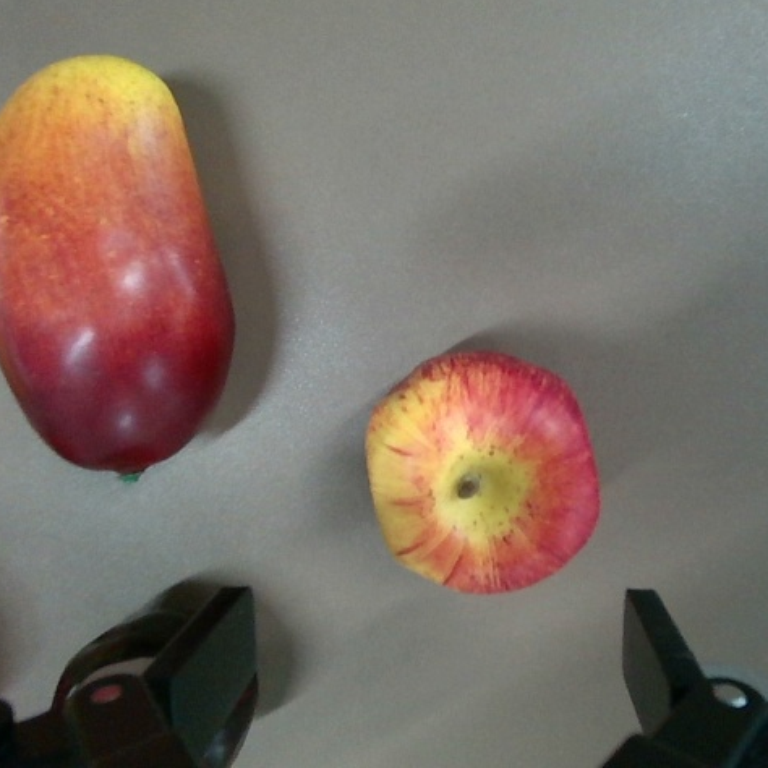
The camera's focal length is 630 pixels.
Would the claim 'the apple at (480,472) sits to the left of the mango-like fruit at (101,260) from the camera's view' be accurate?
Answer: no
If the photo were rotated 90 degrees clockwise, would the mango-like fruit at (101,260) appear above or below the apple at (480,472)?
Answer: above
